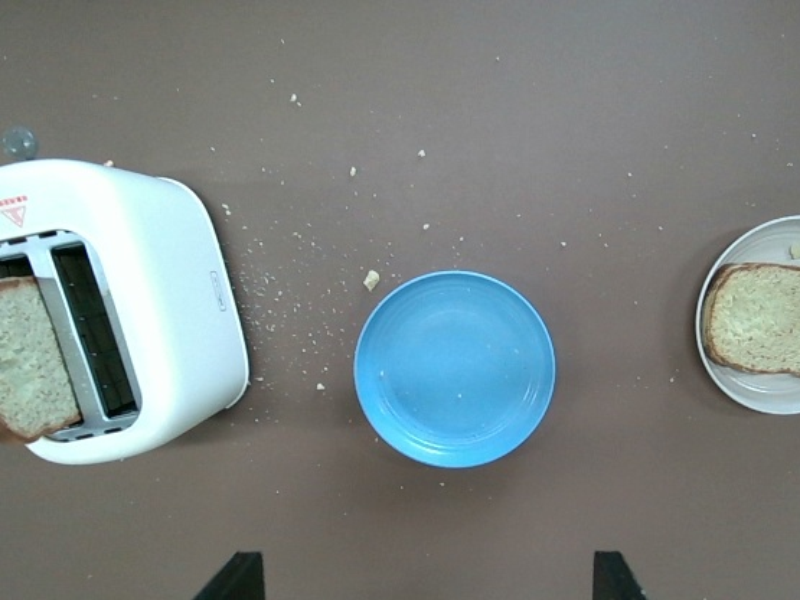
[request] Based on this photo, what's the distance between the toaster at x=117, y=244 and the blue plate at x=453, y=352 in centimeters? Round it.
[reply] roughly 30 cm
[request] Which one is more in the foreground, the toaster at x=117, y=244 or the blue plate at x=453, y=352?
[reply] the toaster
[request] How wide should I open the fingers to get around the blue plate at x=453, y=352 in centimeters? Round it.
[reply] roughly 20 cm
